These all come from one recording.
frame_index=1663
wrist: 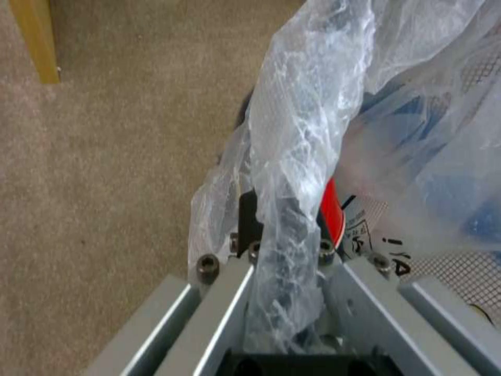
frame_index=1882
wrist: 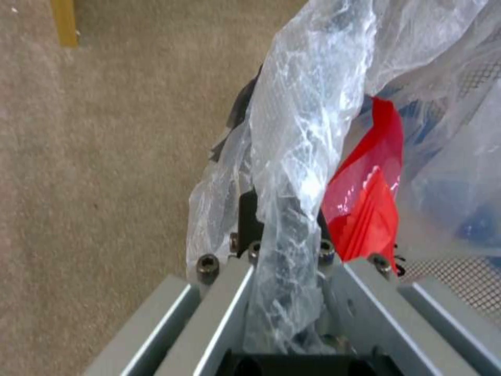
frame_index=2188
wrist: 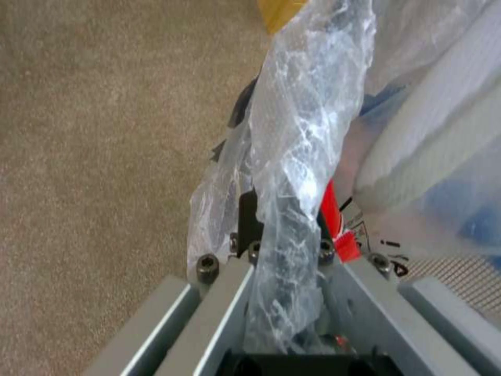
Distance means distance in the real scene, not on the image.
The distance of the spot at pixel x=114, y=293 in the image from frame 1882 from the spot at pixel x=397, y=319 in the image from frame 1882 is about 0.42 m.
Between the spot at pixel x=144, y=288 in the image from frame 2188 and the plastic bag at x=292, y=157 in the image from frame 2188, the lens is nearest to the plastic bag at x=292, y=157 in the image from frame 2188.
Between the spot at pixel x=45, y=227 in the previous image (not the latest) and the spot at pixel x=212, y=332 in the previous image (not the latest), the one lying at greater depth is the spot at pixel x=45, y=227 in the previous image (not the latest).
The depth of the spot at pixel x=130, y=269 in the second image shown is 0.41 m.
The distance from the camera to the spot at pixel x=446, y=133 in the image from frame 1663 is 0.20 m.
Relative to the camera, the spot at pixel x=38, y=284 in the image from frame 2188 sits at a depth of 0.36 m.
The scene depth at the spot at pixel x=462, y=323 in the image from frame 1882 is 0.07 m.
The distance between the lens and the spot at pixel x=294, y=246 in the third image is 0.10 m.
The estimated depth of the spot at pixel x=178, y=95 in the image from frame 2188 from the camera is 0.53 m.
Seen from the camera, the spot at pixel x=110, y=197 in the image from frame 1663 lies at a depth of 0.42 m.
